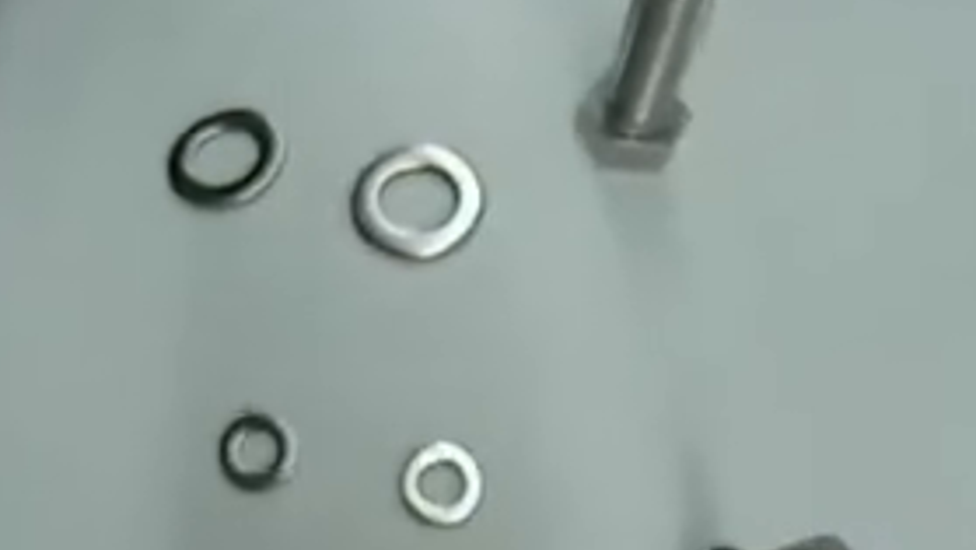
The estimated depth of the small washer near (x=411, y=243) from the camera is 19.4 cm.
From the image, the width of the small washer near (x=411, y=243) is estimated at 3.5 cm.
